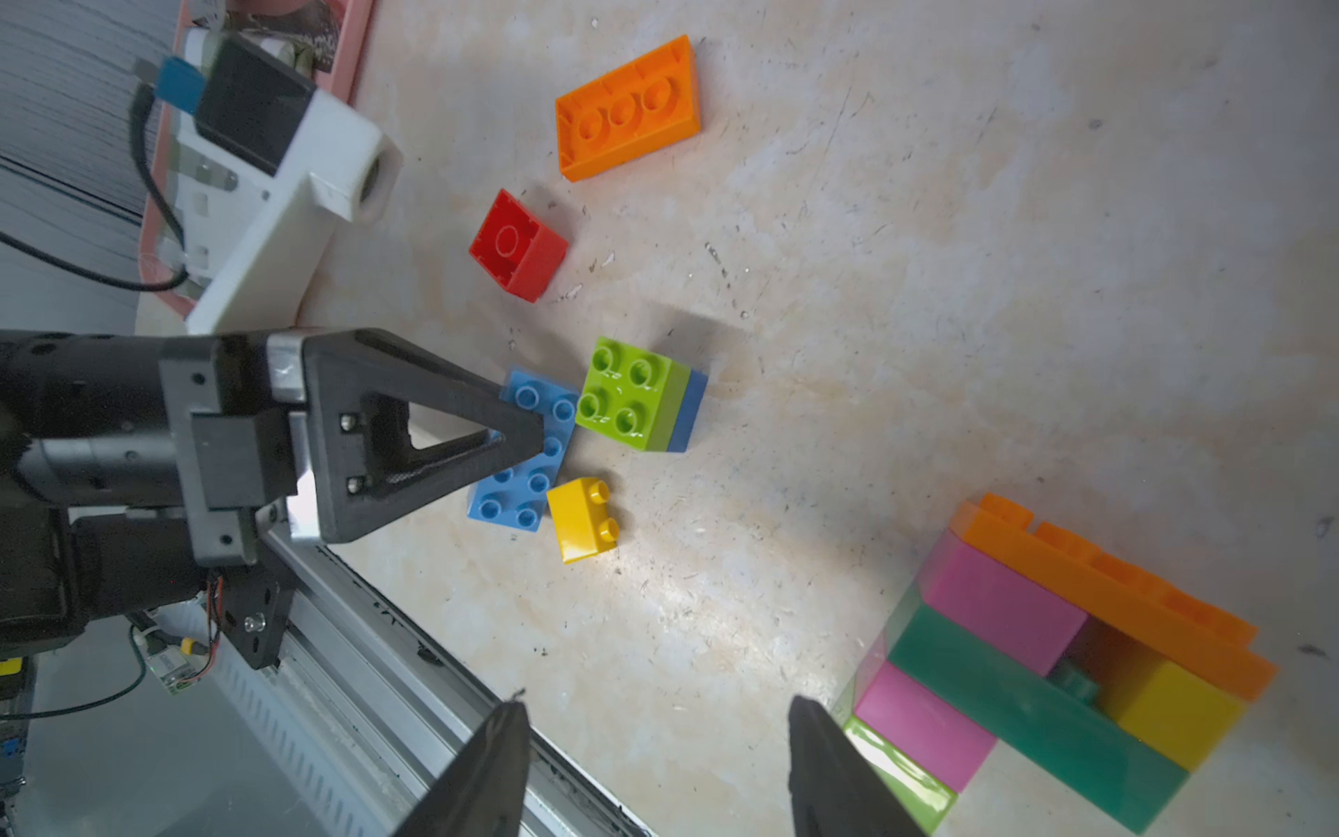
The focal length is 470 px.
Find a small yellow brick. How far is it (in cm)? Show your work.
Location: (583, 518)
Endpoints: (555, 525), (608, 512)
Span in the image = sqrt((608 - 555)**2 + (525 - 512)**2) = 55 px
Physical span ~ 2.4 cm
Depth = focal length * physical span / span in the image = 470 * 2.4 / 55 = 20.5 cm
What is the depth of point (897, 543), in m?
0.159
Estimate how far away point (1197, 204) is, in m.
0.128
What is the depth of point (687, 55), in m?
0.180
